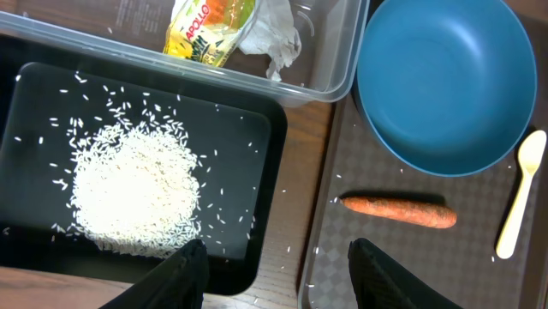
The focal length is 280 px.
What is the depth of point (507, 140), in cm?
29.2
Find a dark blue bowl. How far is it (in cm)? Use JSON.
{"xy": [446, 77], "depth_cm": 32.7}
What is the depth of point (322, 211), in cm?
30.5
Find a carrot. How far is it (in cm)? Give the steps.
Position in the image: (429, 215)
Edge pixels: (341, 200), (455, 219)
Span in pixels = sqrt((455 - 341)^2 + (219 - 200)^2) = 116 px
Real span ≈ 12.7 cm
Distance from the camera = focal length * real span / span in pixels = 280 * 12.7 / 116 = 30.7 cm
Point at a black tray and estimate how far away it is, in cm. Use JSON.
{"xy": [211, 107], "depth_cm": 28.8}
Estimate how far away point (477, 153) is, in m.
0.30
